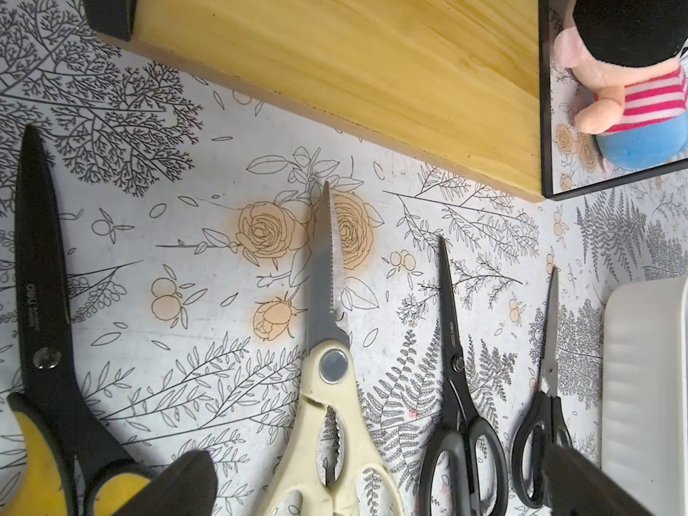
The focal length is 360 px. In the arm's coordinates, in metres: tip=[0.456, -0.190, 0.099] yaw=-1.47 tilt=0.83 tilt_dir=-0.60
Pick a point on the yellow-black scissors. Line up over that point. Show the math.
Yellow-black scissors: at (64, 434)
Spot straight below the gripper: (266, 399)
Error right in the image ~ -0.069 m
Error up in the image ~ 0.000 m
Image right, in the arm's axes = (cos(yaw), sin(yaw)) = (cos(-1.47), sin(-1.47)) = (0.101, -0.995)
Image up, in the arm's axes = (-sin(yaw), cos(yaw)) = (0.995, 0.101)
Move = error right * image right + error up * image up = -0.069 * (0.101, -0.995) + 0.000 * (0.995, 0.101) = (-0.007, 0.069) m
New position = tip + move = (0.456, -0.190) + (-0.007, 0.069) = (0.449, -0.121) m
Distance to move = sqrt((-0.007)**2 + 0.069**2) = 0.069 m
Lined up to begin with (within 0.02 m)? 0.069 >= 0.02, so no
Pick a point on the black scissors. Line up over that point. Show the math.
Black scissors: at (545, 427)
Spot straight below the gripper: (266, 399)
Error right in the image ~ 0.208 m
Error up in the image ~ -0.043 m
Image right, in the arm's axes = (cos(yaw), sin(yaw)) = (cos(-1.47), sin(-1.47)) = (0.101, -0.995)
Image up, in the arm's axes = (-sin(yaw), cos(yaw)) = (0.995, 0.101)
Move = error right * image right + error up * image up = 0.208 * (0.101, -0.995) + (-0.043) * (0.995, 0.101) = (-0.022, -0.211) m
New position = tip + move = (0.456, -0.190) + (-0.022, -0.211) = (0.434, -0.401) m
Distance to move = sqrt((-0.022)**2 + (-0.211)**2) = 0.212 m
Lined up to begin with (within 0.02 m)? 0.212 >= 0.02, so no
